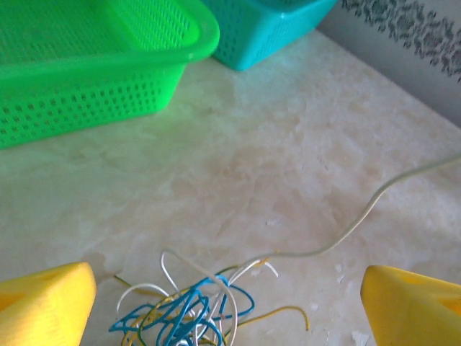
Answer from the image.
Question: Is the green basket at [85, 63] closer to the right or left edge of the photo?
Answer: Left.

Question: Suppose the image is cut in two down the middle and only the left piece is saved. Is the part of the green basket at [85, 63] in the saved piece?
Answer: Yes.

